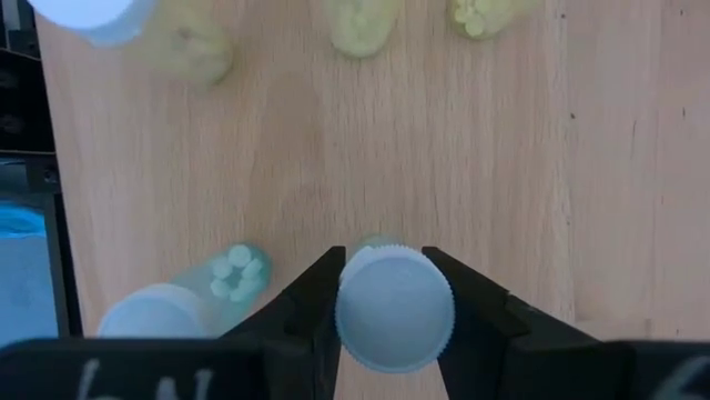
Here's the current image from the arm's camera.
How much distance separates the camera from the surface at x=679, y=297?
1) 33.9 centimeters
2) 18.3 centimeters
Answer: 2
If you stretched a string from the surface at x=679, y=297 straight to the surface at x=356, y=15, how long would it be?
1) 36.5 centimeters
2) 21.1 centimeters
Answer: 2
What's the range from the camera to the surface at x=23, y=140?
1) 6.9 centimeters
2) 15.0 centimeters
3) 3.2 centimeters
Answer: 2
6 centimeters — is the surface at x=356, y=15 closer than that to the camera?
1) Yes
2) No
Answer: 2
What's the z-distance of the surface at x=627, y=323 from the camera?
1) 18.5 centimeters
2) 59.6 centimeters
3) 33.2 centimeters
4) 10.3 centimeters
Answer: 1
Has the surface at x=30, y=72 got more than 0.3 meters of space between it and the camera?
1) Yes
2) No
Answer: 2
